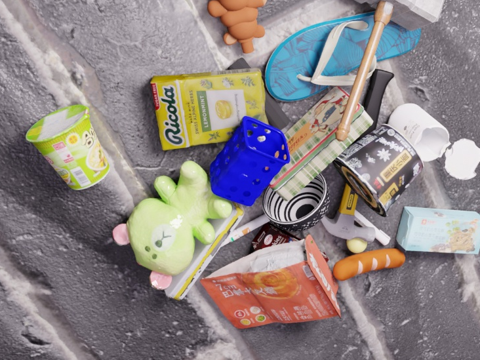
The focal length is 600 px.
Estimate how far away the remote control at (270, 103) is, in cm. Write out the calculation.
Edge pixels: (234, 61), (284, 128)
Real size parallel to the image plane ≈ 14.3 cm
Size in the image = √((284 − 234)² + (128 − 61)²) = 84 px
Distance from the camera = focal length × real size / size in the image = 600 × 14.3 / 84 = 102.1 cm
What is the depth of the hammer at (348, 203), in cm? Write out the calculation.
Edge pixels: (375, 70), (372, 241)
Real size parallel to the image plane ≈ 31.5 cm
Size in the image = √((375 − 372)² + (241 − 70)²) = 171 px
Distance from the camera = focal length × real size / size in the image = 600 × 31.5 / 171 = 110.5 cm
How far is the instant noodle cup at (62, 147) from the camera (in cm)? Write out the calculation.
Edge pixels: (52, 112), (86, 188)
Real size parallel to the image plane ≈ 13.1 cm
Size in the image = √((86 − 52)² + (188 − 112)²) = 83 px
Distance from the camera = focal length × real size / size in the image = 600 × 13.1 / 83 = 94.7 cm
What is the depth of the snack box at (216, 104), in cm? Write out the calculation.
Edge pixels: (155, 114), (265, 99)
Real size parallel to the image plane ≈ 18.3 cm
Size in the image = √((265 − 155)² + (114 − 99)²) = 111 px
Distance from the camera = focal length × real size / size in the image = 600 × 18.3 / 111 = 98.9 cm
